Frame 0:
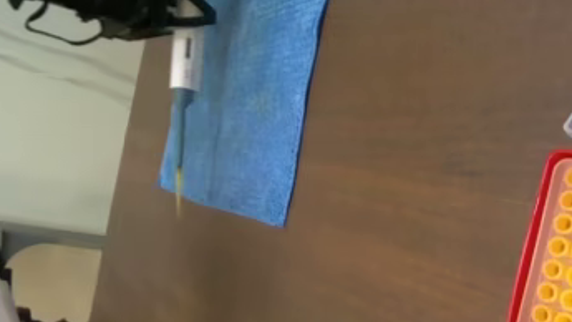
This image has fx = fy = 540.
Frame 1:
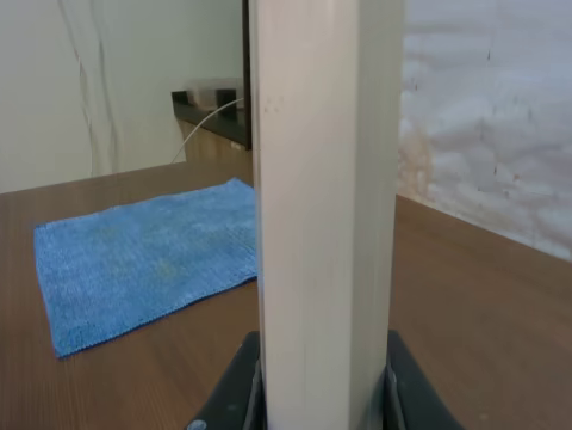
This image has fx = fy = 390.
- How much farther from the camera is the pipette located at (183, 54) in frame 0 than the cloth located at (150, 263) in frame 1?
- 16.0 centimetres
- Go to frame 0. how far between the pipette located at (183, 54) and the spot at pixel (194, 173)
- 13.7 centimetres
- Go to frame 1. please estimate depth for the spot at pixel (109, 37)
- 142.9 centimetres
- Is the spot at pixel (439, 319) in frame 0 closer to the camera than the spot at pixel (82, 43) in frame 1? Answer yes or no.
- yes
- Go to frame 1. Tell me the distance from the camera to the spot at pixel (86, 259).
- 47.0 centimetres
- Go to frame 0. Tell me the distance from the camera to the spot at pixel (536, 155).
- 29.8 centimetres
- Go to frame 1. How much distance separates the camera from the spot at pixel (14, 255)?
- 49.3 centimetres
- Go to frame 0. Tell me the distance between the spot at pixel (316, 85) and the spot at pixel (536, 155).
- 20.8 centimetres
